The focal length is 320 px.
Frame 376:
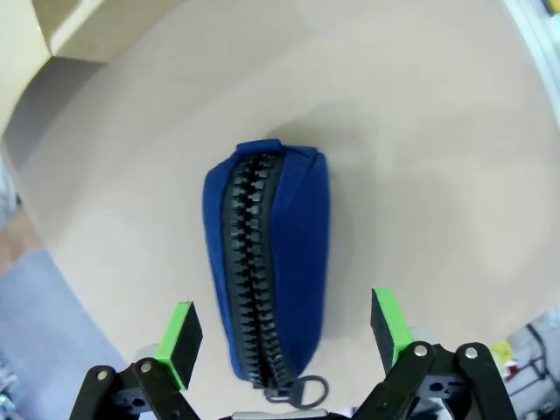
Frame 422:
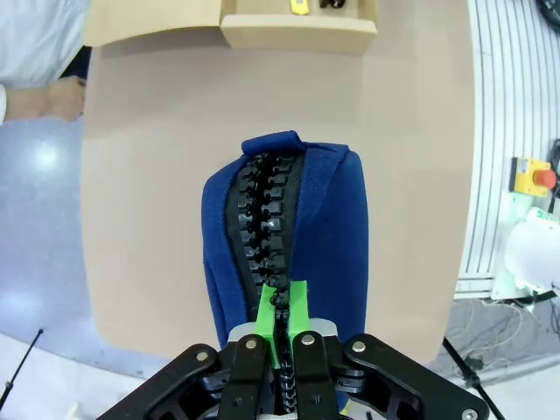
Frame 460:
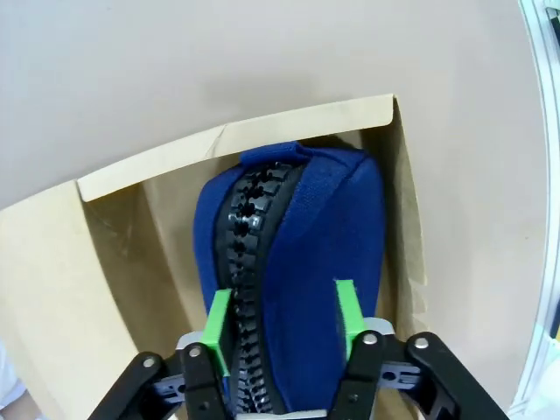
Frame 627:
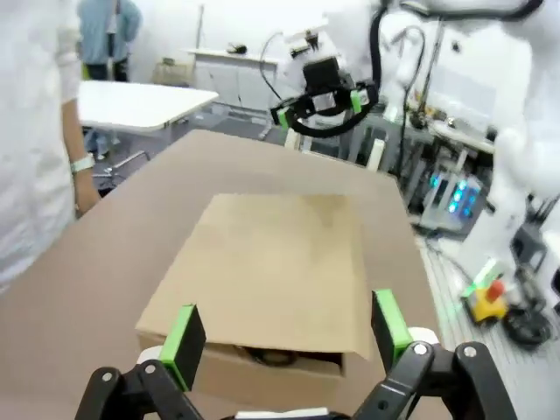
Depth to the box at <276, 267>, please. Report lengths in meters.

0.306 m

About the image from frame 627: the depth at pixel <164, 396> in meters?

0.084 m

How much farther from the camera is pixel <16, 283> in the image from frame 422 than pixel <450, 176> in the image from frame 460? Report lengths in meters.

1.200 m

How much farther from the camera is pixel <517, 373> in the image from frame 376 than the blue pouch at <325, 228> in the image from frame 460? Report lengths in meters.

1.062 m

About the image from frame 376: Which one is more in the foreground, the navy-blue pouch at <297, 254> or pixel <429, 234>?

the navy-blue pouch at <297, 254>

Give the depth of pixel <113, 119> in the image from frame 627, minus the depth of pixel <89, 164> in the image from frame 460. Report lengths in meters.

0.621 m

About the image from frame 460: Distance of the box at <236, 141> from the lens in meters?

0.148 m

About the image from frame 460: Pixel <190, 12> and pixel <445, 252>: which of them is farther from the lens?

pixel <445, 252>

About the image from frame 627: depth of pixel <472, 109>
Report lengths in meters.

2.026 m

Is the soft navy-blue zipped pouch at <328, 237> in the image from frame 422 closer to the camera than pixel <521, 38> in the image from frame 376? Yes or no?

yes

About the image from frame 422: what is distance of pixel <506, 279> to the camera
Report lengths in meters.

0.569 m

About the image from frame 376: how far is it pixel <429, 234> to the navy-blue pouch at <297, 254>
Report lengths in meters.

0.138 m

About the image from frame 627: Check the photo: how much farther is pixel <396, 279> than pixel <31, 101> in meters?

0.158 m

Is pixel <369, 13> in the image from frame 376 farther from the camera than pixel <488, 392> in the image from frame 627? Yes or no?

yes

